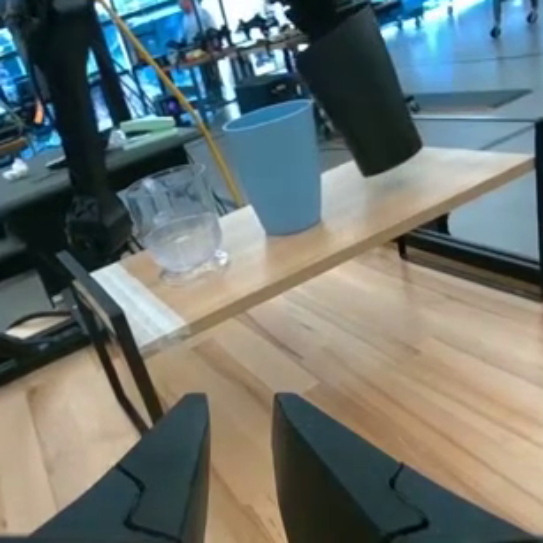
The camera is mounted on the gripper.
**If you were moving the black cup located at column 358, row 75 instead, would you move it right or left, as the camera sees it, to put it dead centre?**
left

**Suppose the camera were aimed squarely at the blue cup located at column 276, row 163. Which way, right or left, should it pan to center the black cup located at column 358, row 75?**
right

